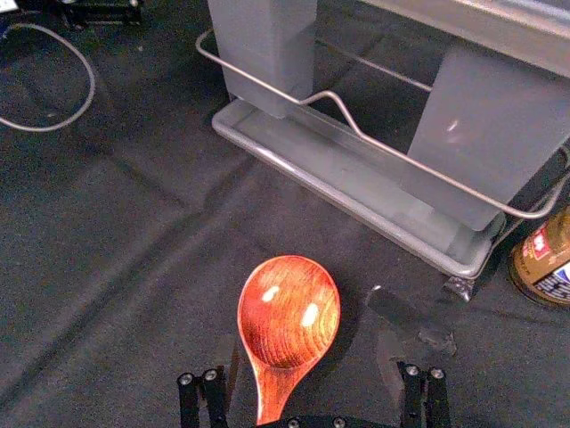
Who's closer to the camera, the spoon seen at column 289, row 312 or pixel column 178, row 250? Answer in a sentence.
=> The spoon seen at column 289, row 312 is closer.
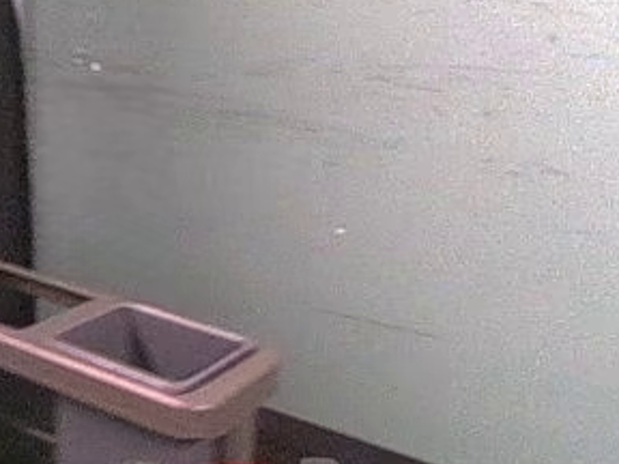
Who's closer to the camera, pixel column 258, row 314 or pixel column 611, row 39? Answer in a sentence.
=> Pixel column 611, row 39 is closer.
